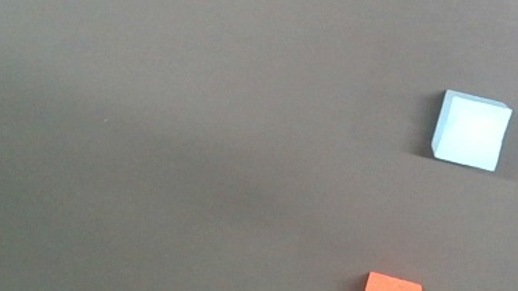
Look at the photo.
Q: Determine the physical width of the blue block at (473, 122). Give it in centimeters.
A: 6.1 cm
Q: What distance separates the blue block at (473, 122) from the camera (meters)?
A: 0.496 m
